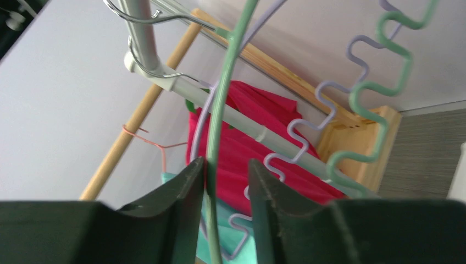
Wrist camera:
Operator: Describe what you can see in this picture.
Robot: Dark gripper fingers are in front of a rack with a white pole and wavy green and lilac hangers, with red and teal fabric and a wooden frame behind it.
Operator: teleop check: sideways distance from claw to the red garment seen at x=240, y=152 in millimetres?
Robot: Best guess: 27 mm right.
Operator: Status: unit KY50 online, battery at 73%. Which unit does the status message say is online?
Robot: The unit that is online is KY50.
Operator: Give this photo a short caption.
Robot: Gripper near a rack of wavy hangers
